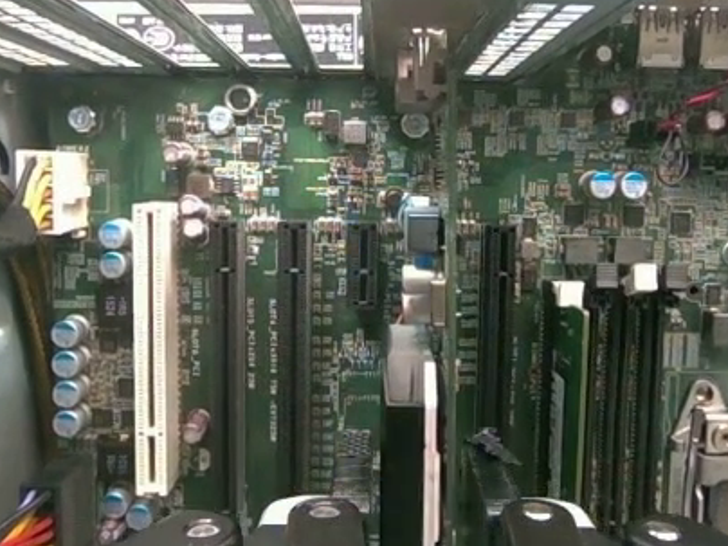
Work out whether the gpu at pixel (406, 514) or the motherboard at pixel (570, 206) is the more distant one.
the motherboard

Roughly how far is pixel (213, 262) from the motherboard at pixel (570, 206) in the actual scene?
109 mm

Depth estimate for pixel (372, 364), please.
222 mm

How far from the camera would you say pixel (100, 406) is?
224 mm

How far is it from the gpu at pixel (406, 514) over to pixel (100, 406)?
125 mm

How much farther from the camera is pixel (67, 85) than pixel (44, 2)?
83 mm

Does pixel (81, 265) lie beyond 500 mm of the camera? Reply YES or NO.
NO

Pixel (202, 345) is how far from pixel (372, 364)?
53 mm

